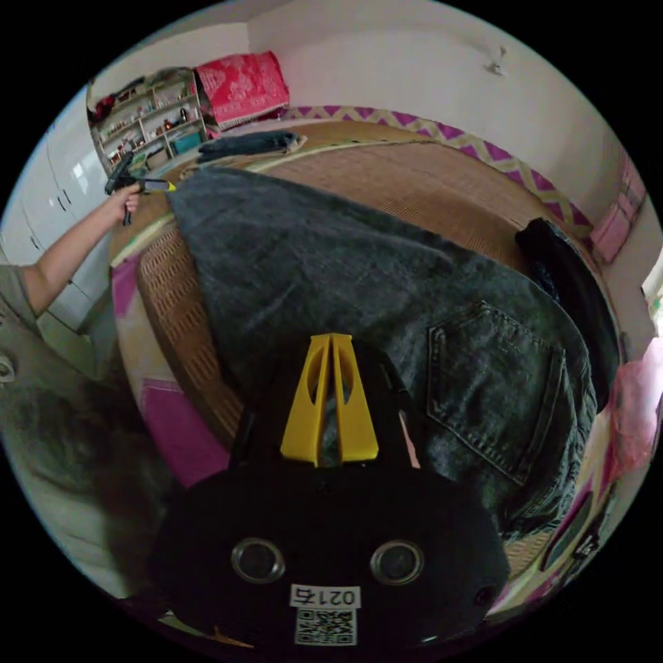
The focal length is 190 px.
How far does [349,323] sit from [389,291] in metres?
0.068

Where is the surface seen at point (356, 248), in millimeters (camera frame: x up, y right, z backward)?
(127, 29, -261)

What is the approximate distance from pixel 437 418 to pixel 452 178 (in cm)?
80.0

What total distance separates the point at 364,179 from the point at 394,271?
355 mm

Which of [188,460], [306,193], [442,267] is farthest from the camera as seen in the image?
[306,193]

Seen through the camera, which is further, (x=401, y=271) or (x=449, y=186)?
(x=449, y=186)

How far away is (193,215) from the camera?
0.329 meters

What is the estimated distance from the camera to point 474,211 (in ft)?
1.250

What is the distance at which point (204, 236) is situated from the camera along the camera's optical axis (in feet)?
0.938

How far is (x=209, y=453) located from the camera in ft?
0.545

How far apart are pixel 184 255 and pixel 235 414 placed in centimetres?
31.1

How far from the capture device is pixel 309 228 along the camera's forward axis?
284 millimetres

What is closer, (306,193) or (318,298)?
(318,298)

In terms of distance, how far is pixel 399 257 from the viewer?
252 millimetres

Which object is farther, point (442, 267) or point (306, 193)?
point (306, 193)

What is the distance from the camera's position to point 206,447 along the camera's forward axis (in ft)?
0.552

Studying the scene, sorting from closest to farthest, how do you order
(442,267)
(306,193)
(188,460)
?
(188,460)
(442,267)
(306,193)

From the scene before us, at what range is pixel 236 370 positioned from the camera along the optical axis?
18.5 cm

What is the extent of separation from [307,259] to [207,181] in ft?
1.798

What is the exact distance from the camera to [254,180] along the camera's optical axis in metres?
0.388

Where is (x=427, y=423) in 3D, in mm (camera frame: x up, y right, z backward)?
(-82, 88, -167)

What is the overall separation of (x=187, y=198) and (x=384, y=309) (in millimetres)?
616

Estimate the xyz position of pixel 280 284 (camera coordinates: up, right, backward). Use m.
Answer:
(0.068, -0.070, -0.235)
